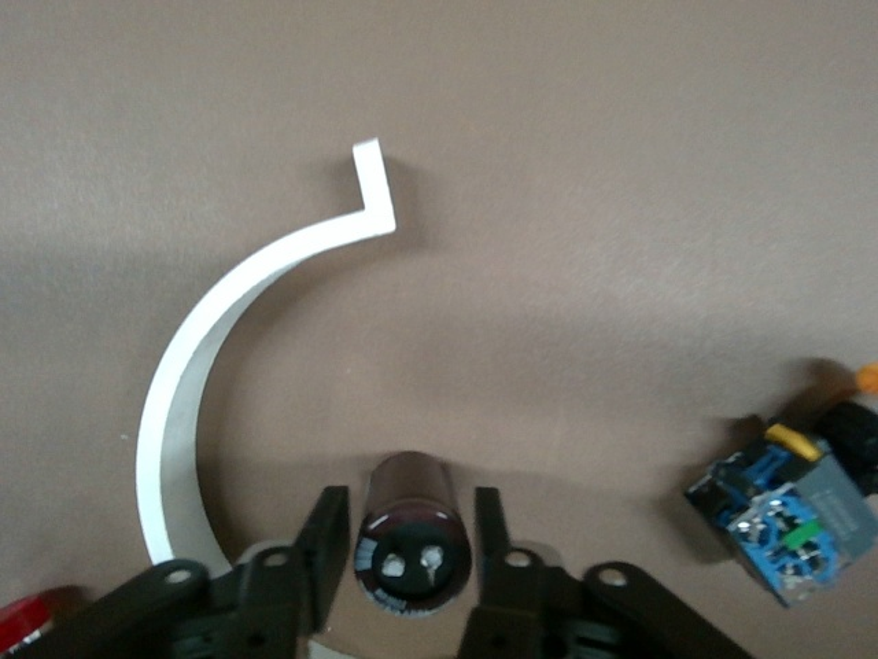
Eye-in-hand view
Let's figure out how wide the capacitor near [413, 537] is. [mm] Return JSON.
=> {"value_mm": 26}
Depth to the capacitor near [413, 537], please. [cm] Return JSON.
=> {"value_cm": 12.7}
